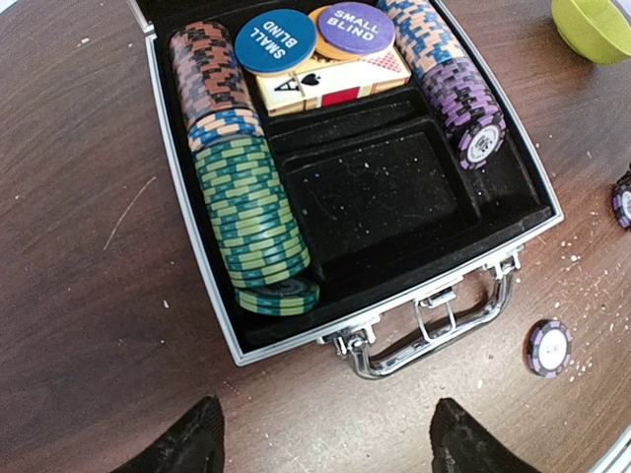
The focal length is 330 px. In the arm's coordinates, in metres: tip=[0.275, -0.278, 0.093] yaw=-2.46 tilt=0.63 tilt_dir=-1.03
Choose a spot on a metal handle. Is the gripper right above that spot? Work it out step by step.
Metal handle: pixel (353, 347)
Where the gripper would land: (311, 372)
Error right in the image: about 0.019 m
Error up in the image: about 0.017 m
Image right, in the arm's axes = (cos(yaw), sin(yaw)) = (cos(-2.46), sin(-2.46)) = (-0.777, -0.630)
Image up, in the arm's axes = (-sin(yaw), cos(yaw)) = (0.630, -0.777)
Move = error right * image right + error up * image up = 0.019 * (-0.777, -0.630) + 0.017 * (0.630, -0.777) = (-0.004, -0.025) m
Goal = tip + move = (0.275, -0.278) + (-0.004, -0.025) = (0.271, -0.303) m
Length of the move = sqrt((-0.004)^2 + (-0.025)^2) = 0.025 m
Lined up (within 0.02 m)? 0.025 >= 0.02, so no
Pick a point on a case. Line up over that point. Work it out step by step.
Case: pixel (397, 222)
Where the gripper would land: (311, 372)
Error right in the image: about 0.049 m
Error up in the image: about 0.084 m
Image right, in the arm's axes = (cos(yaw), sin(yaw)) = (cos(-2.46), sin(-2.46)) = (-0.777, -0.630)
Image up, in the arm's axes = (-sin(yaw), cos(yaw)) = (0.630, -0.777)
Move = error right * image right + error up * image up = 0.049 * (-0.777, -0.630) + 0.084 * (0.630, -0.777) = (0.015, -0.096) m
Goal = tip + move = (0.275, -0.278) + (0.015, -0.096) = (0.290, -0.374) m
Length of the move = sqrt(0.015^2 + (-0.096)^2) = 0.097 m
Lined up before moving (within 0.02 m)? 0.097 >= 0.02, so no
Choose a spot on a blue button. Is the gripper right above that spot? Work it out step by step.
Blue button: pixel (277, 39)
Where the gripper would land: (311, 372)
Error right in the image: about -0.025 m
Error up in the image: about 0.181 m
Image right, in the arm's axes = (cos(yaw), sin(yaw)) = (cos(-2.46), sin(-2.46)) = (-0.777, -0.630)
Image up, in the arm's axes = (-sin(yaw), cos(yaw)) = (0.630, -0.777)
Move = error right * image right + error up * image up = -0.025 * (-0.777, -0.630) + 0.181 * (0.630, -0.777) = (0.133, -0.125) m
Goal = tip + move = (0.275, -0.278) + (0.133, -0.125) = (0.408, -0.403) m
Length of the move = sqrt(0.133^2 + (-0.125)^2) = 0.183 m
Lined up (within 0.02 m)? 0.183 >= 0.02, so no
